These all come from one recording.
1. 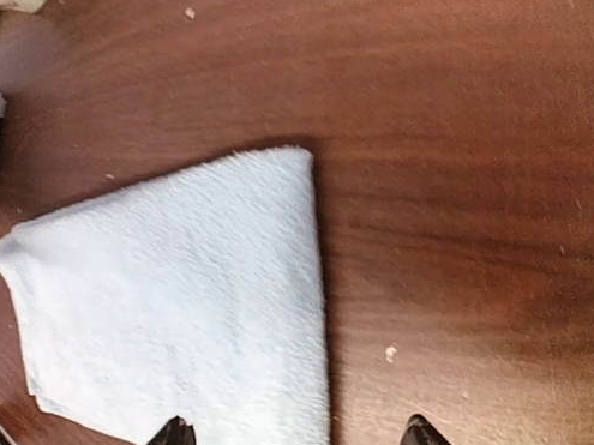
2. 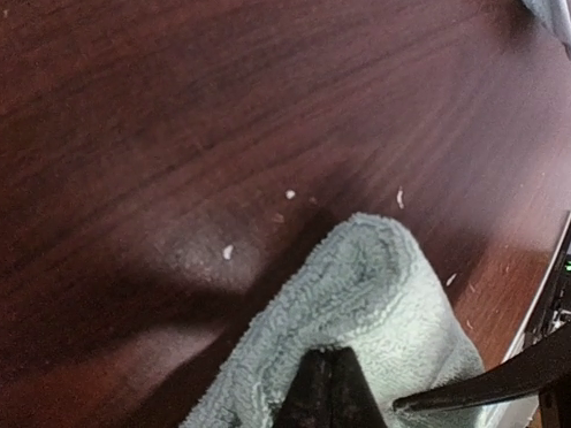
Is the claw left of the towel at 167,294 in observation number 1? No.
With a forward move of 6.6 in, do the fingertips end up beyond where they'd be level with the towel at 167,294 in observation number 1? Yes.
